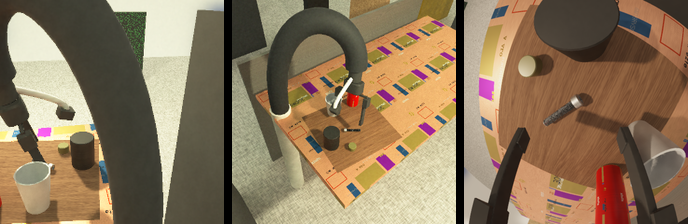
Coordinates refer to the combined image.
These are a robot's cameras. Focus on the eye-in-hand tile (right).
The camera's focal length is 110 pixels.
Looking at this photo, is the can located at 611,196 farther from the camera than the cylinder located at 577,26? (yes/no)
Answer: Yes
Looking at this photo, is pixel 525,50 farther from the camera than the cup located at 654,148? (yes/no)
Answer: Yes
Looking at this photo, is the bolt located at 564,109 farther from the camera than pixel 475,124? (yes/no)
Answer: No
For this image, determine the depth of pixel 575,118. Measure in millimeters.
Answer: About 172 mm.
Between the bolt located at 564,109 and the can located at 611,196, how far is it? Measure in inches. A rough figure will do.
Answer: Just about 6 in.
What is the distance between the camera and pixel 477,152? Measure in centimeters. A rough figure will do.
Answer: Maybe 168 cm.
